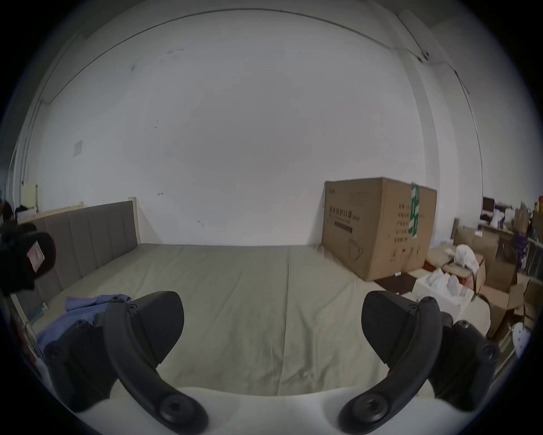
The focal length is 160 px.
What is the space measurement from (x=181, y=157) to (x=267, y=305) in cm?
109.8

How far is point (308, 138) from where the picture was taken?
42.35 inches

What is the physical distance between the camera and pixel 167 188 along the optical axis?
40.33 inches

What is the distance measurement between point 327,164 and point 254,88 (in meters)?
0.816

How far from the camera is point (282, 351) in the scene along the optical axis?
317 millimetres

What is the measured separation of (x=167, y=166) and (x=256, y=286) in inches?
40.85

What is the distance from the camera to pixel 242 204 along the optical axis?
1.109 meters

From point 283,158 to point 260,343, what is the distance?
1.066 metres

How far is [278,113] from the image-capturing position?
102.4 centimetres

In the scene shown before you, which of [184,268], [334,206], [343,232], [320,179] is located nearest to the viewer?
[184,268]

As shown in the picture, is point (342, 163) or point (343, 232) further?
point (342, 163)

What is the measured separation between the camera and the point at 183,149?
0.992m

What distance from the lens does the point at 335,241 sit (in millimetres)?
991

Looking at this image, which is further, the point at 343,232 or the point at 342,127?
the point at 342,127

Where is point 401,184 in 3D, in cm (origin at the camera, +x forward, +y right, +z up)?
(57.1, 60.0, 15.2)

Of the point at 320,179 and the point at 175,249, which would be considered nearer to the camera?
the point at 175,249

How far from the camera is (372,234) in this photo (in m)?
0.632

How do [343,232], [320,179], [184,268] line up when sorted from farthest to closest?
[320,179] → [343,232] → [184,268]

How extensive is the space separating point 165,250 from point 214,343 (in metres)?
0.847

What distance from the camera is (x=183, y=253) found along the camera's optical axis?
3.060 feet

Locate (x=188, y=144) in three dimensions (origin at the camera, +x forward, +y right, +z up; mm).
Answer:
(991, -603, 528)

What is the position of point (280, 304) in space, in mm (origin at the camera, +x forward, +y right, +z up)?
(516, 31, -308)

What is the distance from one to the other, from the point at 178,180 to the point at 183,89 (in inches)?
30.28
